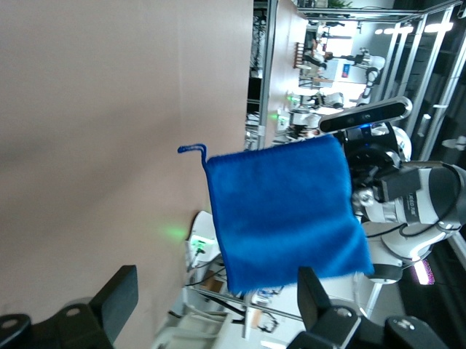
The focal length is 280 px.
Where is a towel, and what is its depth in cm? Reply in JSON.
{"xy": [280, 199], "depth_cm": 27.2}
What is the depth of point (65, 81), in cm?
43.8
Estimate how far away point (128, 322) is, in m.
0.717
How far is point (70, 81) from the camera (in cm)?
44.5
